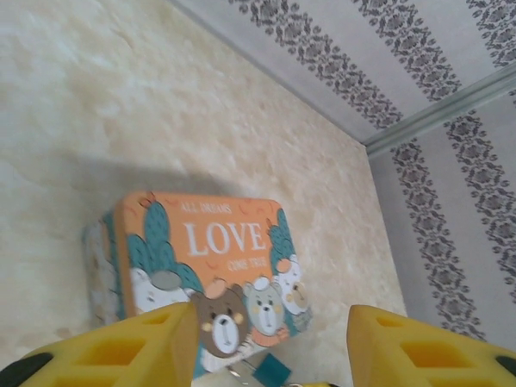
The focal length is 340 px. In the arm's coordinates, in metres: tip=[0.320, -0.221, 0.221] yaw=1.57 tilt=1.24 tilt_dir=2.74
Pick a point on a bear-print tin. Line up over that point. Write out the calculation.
Bear-print tin: at (165, 248)
Spot straight below the gripper: (19, 377)
Error right in the picture: about 0.038 m
Error up in the picture: about 0.078 m
Picture right, in the arm's axes = (cos(yaw), sin(yaw)) = (cos(1.57), sin(1.57)) = (0.001, 1.000)
Picture up, in the arm's axes = (-sin(yaw), cos(yaw)) = (-1.000, 0.001)
Move = error right * picture right + error up * picture up = 0.038 * (0.001, 1.000) + 0.078 * (-1.000, 0.001) = (-0.078, 0.038) m
Goal = tip + move = (0.320, -0.221) + (-0.078, 0.038) = (0.242, -0.183) m
Length of the move = sqrt((-0.078)^2 + 0.038^2) = 0.087 m
Lined up to begin with (within 0.02 m)? 0.087 >= 0.02, so no
